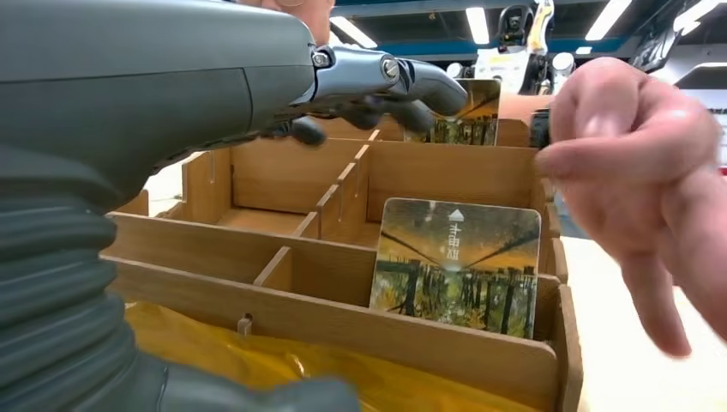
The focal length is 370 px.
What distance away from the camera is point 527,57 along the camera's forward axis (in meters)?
2.089

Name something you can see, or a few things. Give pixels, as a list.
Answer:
- patterned room key card (454, 267)
- box (284, 293)

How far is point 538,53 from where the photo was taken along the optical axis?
209.9 centimetres
